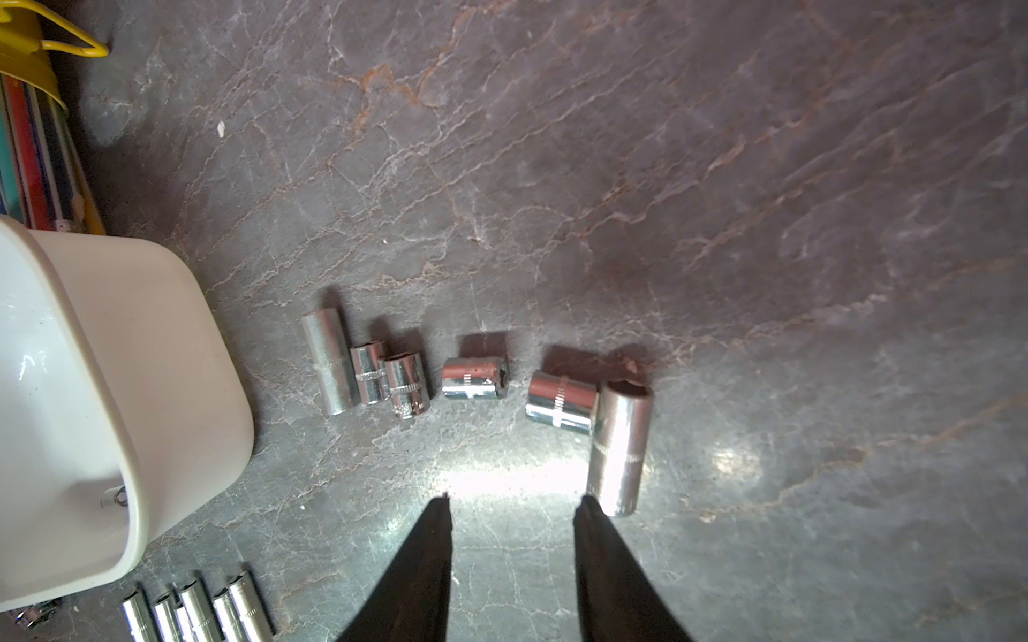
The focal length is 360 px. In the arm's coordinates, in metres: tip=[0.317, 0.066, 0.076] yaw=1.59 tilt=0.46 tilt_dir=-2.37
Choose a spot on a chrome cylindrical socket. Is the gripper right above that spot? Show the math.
Chrome cylindrical socket: at (619, 433)
Spot straight below the gripper: (559, 419)
Offset right in the picture ≈ 0.026 m
Offset up in the picture ≈ 0.005 m (measured in the arm's xy plane; from this camera angle, the point appears below the landing spot)
Picture right, in the arm's axes = (cos(yaw), sin(yaw)) = (cos(1.59), sin(1.59)) = (-0.019, 1.000)
Picture up, in the arm's axes = (-sin(yaw), cos(yaw)) = (-1.000, -0.019)
Move = offset right · picture right + offset up · picture up = 0.026 · (-0.019, 1.000) + 0.005 · (-1.000, -0.019) = (-0.005, 0.026) m
Target = tip + move = (0.317, 0.066) + (-0.005, 0.026) = (0.312, 0.092) m
Distance to move = √((-0.005)² + 0.026²) = 0.026 m
Lined up (within 0.02 m)? 0.026 ≥ 0.02, so no
